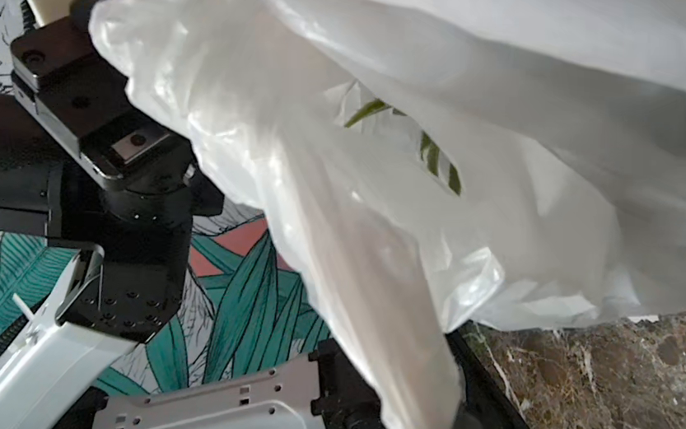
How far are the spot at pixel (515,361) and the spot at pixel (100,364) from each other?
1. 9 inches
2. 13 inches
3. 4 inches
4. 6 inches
2. 13 inches
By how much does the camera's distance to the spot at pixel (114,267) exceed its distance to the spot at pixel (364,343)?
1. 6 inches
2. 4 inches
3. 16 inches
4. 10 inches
4. 10 inches
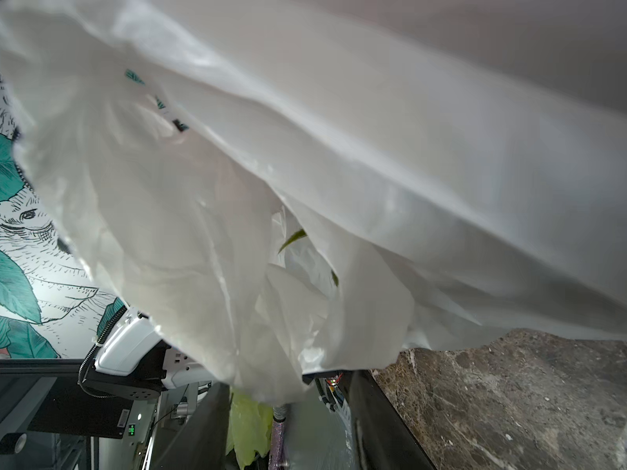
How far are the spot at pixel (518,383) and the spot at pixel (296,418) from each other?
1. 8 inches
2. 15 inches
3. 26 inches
3. 26 inches
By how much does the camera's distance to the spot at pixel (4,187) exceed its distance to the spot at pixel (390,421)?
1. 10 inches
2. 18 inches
2. 18 inches
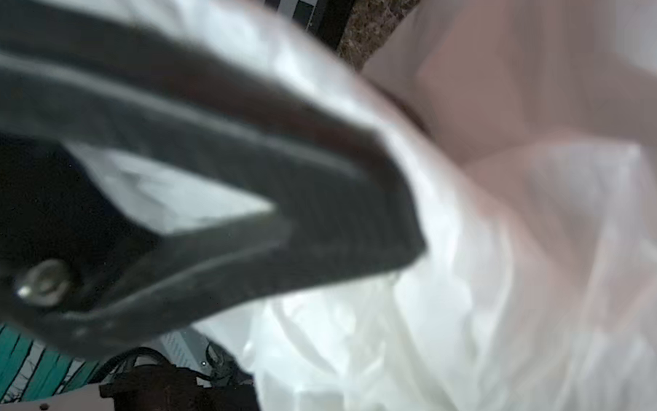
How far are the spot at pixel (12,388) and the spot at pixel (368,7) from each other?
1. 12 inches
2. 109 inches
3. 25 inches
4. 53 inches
3. 25 inches
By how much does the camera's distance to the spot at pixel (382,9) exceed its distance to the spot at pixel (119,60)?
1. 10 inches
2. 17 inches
2. 17 inches
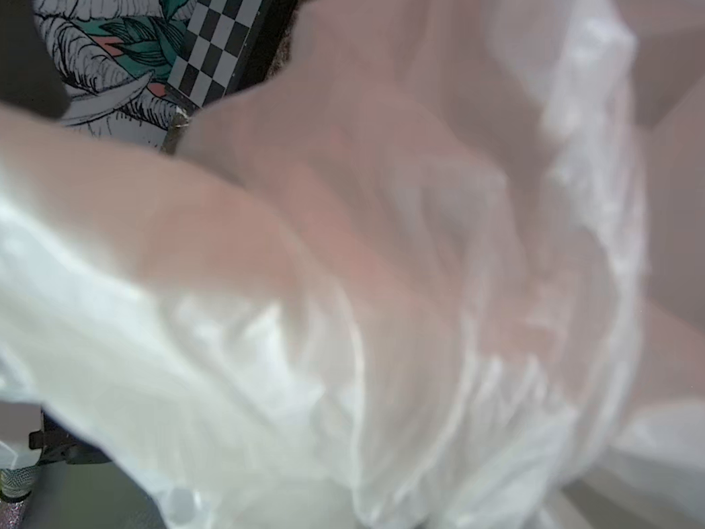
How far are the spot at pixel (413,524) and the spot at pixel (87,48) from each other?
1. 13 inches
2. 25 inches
2. 25 inches
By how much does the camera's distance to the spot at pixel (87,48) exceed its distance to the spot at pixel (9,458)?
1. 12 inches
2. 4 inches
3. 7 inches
3. 7 inches
